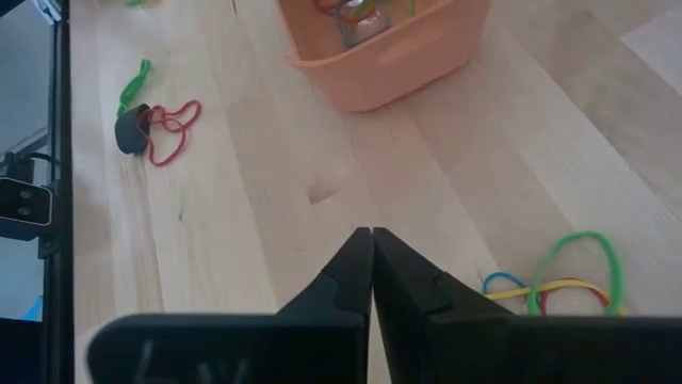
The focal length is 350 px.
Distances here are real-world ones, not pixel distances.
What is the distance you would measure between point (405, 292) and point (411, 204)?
0.16m

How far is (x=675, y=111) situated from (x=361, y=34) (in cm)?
21.5

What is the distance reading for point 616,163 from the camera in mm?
200

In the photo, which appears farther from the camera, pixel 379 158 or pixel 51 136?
pixel 51 136

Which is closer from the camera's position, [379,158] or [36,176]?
[379,158]

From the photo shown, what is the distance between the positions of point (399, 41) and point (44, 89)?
467 millimetres

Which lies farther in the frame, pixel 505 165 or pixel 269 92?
pixel 269 92

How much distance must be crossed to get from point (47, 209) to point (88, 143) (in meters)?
0.08

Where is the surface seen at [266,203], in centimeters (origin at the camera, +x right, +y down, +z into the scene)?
(-5.6, 0.9, 26.8)

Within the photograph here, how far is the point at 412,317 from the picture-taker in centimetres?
7.0

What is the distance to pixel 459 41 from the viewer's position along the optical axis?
0.22 metres

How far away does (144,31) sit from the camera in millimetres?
405

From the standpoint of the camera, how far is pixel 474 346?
45 mm

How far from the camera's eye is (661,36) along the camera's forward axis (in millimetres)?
217

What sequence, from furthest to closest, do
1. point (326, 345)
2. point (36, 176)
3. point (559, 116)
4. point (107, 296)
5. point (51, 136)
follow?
point (51, 136) > point (36, 176) > point (107, 296) > point (559, 116) > point (326, 345)

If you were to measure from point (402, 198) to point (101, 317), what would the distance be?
0.26 metres

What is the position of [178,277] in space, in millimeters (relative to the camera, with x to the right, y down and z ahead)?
(-126, 68, 270)

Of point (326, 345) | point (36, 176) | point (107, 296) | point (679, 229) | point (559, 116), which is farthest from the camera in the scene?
point (36, 176)

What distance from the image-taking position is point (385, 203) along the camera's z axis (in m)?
0.24

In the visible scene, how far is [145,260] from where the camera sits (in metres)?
0.29

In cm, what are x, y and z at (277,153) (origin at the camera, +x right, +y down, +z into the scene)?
(-5.0, -3.1, 28.1)

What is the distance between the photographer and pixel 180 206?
0.29m

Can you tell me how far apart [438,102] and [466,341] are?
8.95 inches
